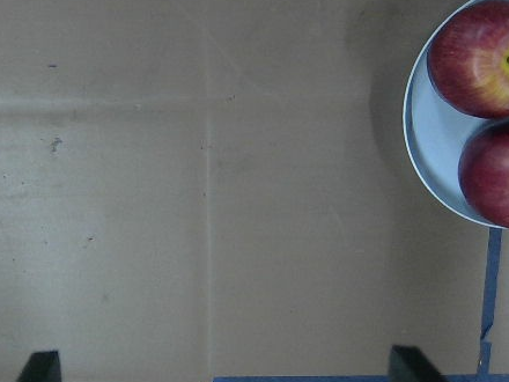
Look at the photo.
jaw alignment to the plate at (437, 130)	right by 18 centimetres, up by 6 centimetres
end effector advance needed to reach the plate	25 centimetres
